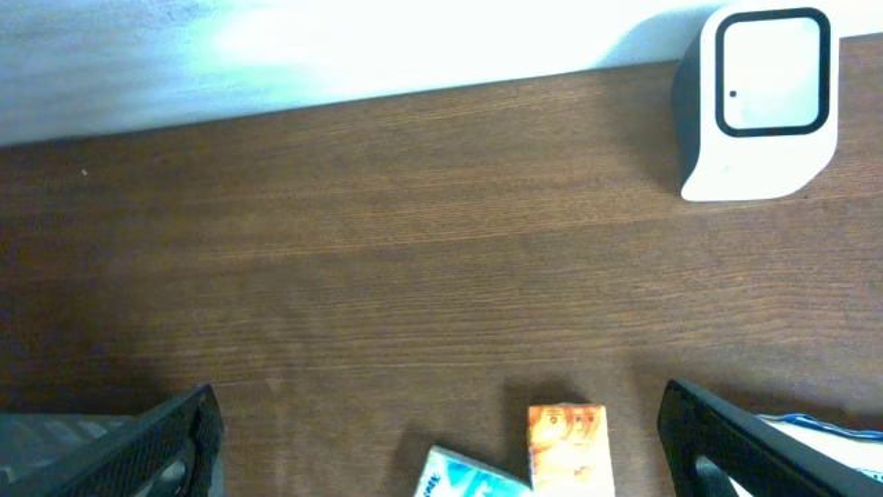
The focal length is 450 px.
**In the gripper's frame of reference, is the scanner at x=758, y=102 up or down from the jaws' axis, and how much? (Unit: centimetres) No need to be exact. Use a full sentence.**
The up/down move of the end effector in its own frame that lines it up with the scanner at x=758, y=102 is 3 centimetres up.

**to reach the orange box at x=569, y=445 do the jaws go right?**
Yes

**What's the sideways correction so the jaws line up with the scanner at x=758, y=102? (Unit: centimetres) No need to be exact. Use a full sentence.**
I need to move sideways to line up with the scanner at x=758, y=102, and the move is 22 centimetres to the right.

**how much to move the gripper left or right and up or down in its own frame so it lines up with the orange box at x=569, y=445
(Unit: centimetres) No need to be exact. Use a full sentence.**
The sideways and vertical offset from the gripper's axis to the orange box at x=569, y=445 is 9 centimetres to the right and 18 centimetres down.

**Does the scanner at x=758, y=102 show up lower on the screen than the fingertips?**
No.

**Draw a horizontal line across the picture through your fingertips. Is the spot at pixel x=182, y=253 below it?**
No.

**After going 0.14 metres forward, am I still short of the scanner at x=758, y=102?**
Yes

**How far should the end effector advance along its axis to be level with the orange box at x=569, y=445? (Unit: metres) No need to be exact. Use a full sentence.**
Moving straight along its axis, the tool tip reaches the level of the orange box at x=569, y=445 after 0.14 metres.

